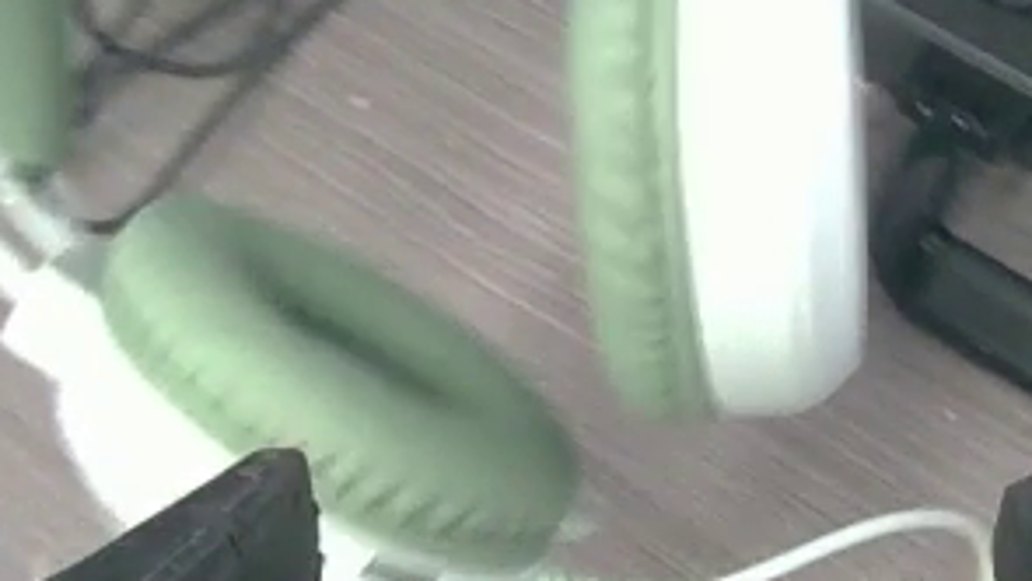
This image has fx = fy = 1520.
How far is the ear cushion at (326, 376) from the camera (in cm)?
27.9
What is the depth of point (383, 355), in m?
0.284
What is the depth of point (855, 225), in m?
0.274
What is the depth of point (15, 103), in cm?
28.9
